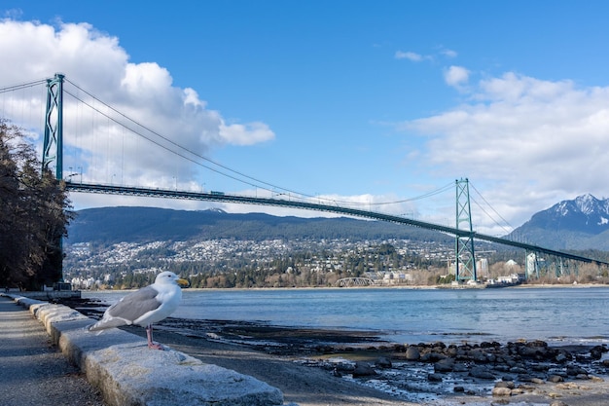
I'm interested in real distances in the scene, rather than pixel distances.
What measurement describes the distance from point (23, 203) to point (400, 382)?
39.3ft

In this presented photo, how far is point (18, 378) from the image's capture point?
5.43m

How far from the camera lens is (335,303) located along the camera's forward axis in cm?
4734

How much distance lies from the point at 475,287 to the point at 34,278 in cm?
5501

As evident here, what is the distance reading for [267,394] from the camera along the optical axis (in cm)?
348

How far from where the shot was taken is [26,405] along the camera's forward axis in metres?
4.41

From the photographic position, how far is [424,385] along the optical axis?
9375mm

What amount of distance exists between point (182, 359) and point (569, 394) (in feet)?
21.7

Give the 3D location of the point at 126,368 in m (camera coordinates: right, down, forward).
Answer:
(-1.21, 1.13, 4.13)

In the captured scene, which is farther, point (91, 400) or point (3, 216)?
point (3, 216)

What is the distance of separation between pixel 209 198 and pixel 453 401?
130ft

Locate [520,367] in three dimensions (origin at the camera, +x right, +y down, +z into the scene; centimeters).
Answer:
(398, 302, 1115)

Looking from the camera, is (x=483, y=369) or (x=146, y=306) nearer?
(x=146, y=306)

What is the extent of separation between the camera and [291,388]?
740 cm

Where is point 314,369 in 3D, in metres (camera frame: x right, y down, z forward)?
(0.17, 2.85, 10.39)

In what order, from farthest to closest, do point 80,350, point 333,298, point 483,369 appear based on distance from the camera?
point 333,298, point 483,369, point 80,350

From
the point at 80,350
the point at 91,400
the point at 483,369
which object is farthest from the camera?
the point at 483,369

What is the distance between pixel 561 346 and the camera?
604 inches

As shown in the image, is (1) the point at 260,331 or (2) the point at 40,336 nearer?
(2) the point at 40,336

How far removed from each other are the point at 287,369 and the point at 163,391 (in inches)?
250

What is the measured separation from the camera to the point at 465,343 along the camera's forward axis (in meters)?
16.1

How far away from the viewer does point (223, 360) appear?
30.6ft

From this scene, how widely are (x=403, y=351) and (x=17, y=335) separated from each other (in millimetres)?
8339
